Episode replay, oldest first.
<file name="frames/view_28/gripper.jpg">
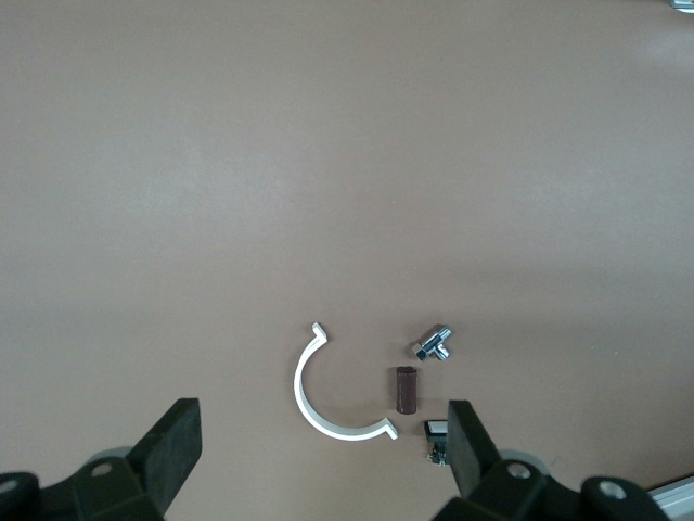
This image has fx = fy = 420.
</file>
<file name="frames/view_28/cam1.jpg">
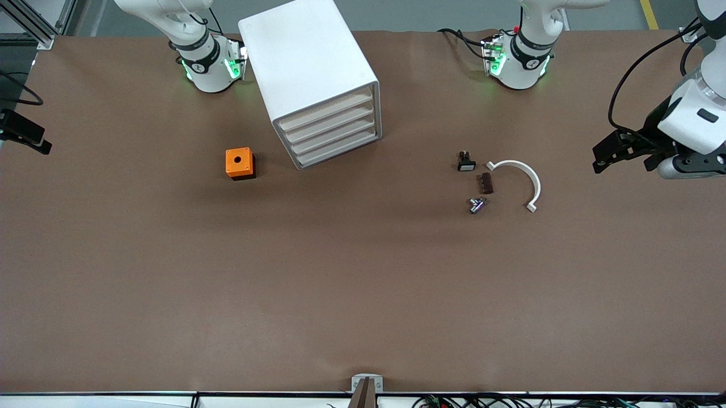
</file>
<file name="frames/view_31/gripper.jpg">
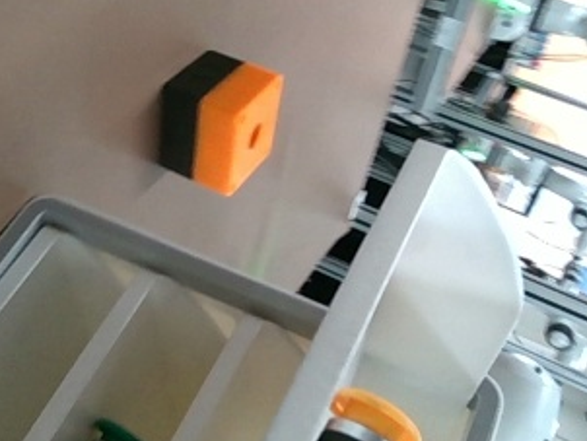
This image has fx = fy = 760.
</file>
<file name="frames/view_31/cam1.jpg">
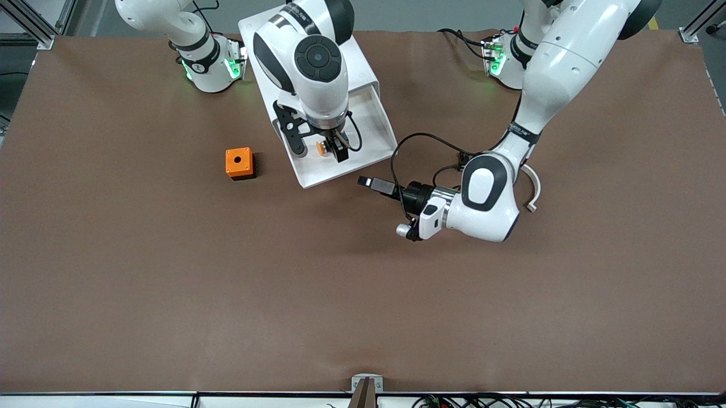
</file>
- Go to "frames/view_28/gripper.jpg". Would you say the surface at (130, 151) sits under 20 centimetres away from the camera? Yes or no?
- No.
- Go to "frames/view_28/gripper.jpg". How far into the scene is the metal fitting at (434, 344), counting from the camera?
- The z-distance from the camera to the metal fitting at (434, 344) is 59.1 centimetres.
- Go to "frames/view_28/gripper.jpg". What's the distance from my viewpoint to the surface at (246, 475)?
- The distance from the camera to the surface at (246, 475) is 62.8 centimetres.
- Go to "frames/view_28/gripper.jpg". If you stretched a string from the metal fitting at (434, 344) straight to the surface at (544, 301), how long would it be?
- The straight-line distance between the metal fitting at (434, 344) and the surface at (544, 301) is 17.2 centimetres.
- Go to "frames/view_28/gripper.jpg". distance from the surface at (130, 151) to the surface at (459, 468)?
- A string stretched from the surface at (130, 151) to the surface at (459, 468) would measure 60.5 centimetres.
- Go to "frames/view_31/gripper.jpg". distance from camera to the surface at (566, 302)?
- The surface at (566, 302) is at a depth of 140.6 centimetres.
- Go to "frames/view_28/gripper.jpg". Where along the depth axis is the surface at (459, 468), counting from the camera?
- The surface at (459, 468) appears at a camera distance of 13.5 centimetres.
